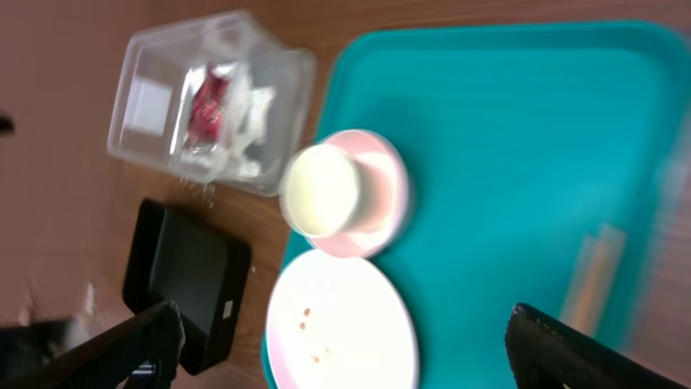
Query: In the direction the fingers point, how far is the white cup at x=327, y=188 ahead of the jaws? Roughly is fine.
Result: Roughly 0.19 metres.
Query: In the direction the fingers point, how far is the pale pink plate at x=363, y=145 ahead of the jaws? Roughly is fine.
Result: Roughly 0.23 metres.
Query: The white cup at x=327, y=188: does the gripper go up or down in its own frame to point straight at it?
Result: In gripper coordinates, pointing straight at the white cup at x=327, y=188 requires the gripper to move down.
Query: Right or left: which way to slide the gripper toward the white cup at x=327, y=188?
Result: For the white cup at x=327, y=188, it's left.
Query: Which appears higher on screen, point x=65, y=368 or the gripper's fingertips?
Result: The gripper's fingertips are higher in the picture.
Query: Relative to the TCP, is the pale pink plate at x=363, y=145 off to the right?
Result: Yes
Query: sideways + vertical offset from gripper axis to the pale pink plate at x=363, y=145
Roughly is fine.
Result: You'd move 0.02 metres to the right and 0.02 metres down.
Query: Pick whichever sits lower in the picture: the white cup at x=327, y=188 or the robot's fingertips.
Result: In the picture, the robot's fingertips appear lower than the white cup at x=327, y=188.
